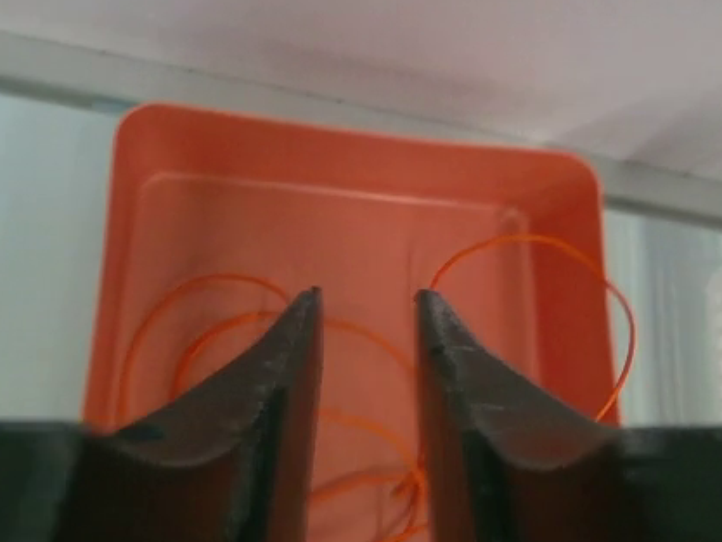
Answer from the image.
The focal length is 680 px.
Question: Could you estimate how far the spot at 703,149 is from the camera?
a. 1.8 inches b. 12.6 inches c. 6.6 inches d. 3.4 inches
Answer: b.

Question: How distant is the spot at 459,118 from the spot at 61,66?
a. 6.9 inches b. 4.0 inches
Answer: a.

Question: Distance from the spot at 466,179 to the spot at 383,250?
a. 0.9 inches b. 1.8 inches c. 0.4 inches d. 3.8 inches
Answer: b.

